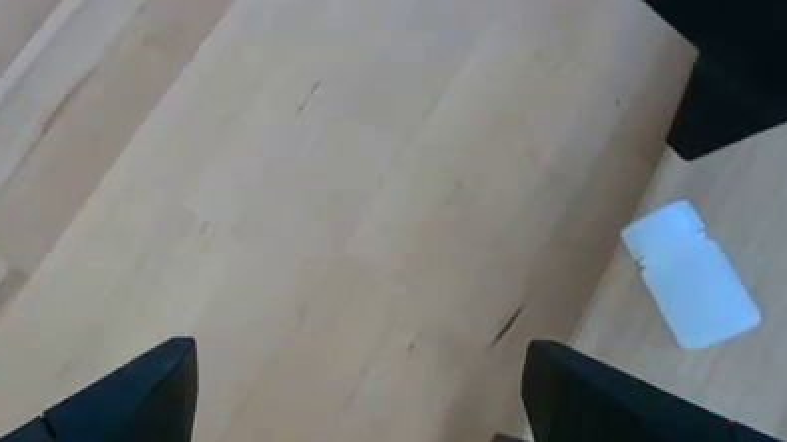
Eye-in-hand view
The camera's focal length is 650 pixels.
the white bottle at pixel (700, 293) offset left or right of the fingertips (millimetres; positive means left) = -162
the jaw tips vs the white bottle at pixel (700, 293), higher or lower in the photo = lower
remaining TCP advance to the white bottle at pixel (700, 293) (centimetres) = 16.0
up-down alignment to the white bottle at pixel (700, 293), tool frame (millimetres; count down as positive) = 50
